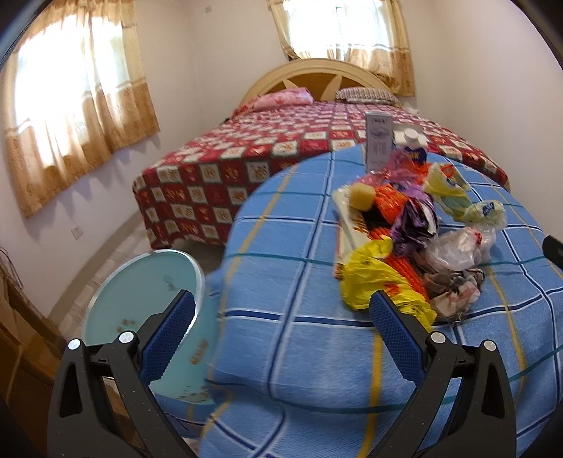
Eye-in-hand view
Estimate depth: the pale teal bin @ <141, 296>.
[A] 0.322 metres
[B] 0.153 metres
A
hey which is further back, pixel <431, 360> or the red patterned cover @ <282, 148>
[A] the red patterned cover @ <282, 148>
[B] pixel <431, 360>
A
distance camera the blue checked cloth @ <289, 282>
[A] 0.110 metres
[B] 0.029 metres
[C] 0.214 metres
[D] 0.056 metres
C
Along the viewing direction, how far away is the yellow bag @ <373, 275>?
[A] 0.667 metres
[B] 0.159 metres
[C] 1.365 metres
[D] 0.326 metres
B
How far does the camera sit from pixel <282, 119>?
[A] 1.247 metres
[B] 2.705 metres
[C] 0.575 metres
A
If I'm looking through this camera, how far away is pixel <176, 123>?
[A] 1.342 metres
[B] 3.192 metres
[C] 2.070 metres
C
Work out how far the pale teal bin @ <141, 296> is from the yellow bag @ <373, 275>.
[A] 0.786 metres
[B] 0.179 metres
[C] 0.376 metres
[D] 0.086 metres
C
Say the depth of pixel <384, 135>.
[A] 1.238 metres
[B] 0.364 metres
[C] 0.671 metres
B
